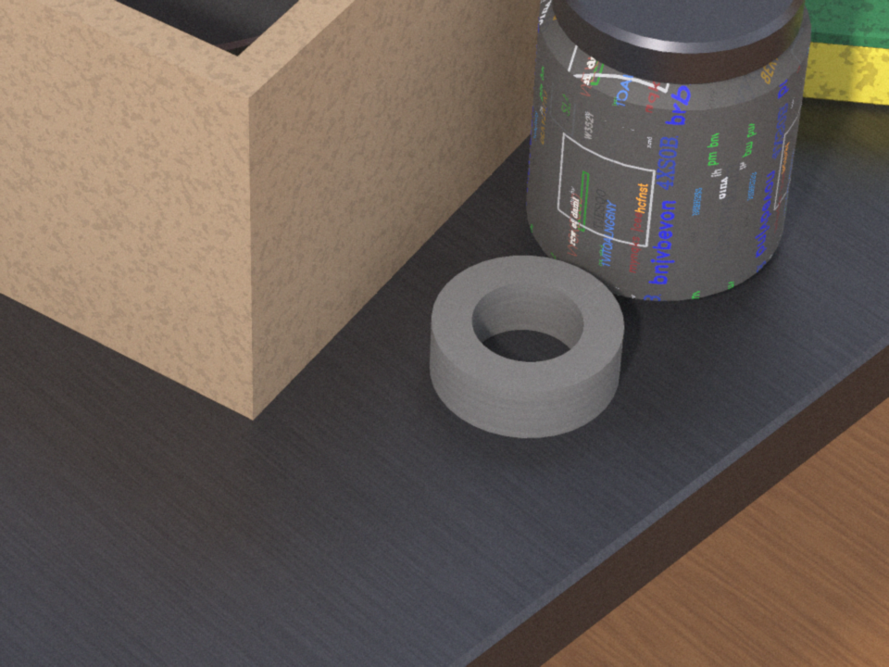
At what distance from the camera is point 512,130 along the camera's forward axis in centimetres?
99.6

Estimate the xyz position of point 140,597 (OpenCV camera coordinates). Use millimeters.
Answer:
(-82, 71, 872)

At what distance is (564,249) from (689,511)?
0.091m

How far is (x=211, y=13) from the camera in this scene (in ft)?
3.397

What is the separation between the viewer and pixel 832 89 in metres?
1.020

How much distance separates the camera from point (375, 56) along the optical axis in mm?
890

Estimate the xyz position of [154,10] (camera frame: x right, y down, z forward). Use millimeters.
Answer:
(-93, -103, 1036)

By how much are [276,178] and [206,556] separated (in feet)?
0.344

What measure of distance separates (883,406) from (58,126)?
113.8cm

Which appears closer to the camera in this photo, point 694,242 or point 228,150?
point 228,150

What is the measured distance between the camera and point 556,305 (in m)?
0.938

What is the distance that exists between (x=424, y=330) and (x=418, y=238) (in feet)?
0.112

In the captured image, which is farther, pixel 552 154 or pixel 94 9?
pixel 552 154

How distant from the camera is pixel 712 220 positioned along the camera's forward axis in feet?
3.054

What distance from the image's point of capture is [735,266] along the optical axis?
950 millimetres

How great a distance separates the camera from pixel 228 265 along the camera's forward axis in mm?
883

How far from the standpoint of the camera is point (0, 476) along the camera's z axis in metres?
0.901

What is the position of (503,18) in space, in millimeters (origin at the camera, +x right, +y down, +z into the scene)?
(17, -93, 955)

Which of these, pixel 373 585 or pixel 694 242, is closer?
pixel 373 585

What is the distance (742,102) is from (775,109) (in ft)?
0.053

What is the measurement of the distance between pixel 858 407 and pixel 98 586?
237 mm
